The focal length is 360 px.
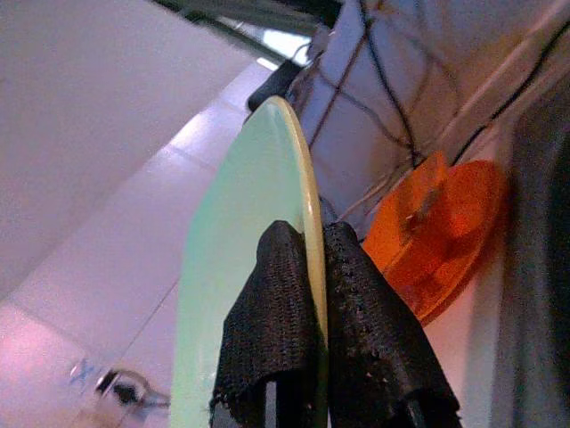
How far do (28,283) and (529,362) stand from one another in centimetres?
95.7

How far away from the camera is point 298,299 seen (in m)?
0.066

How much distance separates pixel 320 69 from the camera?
1.600 feet

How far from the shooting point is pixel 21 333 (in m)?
0.768

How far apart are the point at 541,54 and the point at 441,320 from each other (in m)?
0.304

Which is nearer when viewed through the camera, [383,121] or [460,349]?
[460,349]

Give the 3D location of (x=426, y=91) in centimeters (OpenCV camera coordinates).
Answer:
(18.4, -15.3, 45.5)

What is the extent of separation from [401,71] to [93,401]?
834 millimetres

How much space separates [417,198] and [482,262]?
0.143 m

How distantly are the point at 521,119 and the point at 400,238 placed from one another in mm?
187

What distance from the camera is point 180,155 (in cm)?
106.2

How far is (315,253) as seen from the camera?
0.077 metres

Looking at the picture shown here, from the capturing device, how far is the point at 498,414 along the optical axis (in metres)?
0.210

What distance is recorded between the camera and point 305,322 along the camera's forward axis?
0.063m

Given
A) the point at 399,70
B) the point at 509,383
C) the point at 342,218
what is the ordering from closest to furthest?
the point at 509,383 → the point at 399,70 → the point at 342,218

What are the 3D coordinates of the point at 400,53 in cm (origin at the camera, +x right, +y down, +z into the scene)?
(14.2, -19.0, 43.0)

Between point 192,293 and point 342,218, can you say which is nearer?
point 192,293

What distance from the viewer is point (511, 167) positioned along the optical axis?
0.344 m

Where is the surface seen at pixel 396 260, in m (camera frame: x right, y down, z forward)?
(0.104, 0.047, 0.326)

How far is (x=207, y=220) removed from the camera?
0.784ft

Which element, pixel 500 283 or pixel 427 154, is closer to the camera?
pixel 500 283

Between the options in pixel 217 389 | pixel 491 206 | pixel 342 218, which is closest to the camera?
pixel 217 389

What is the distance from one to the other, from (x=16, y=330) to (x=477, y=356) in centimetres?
89.8
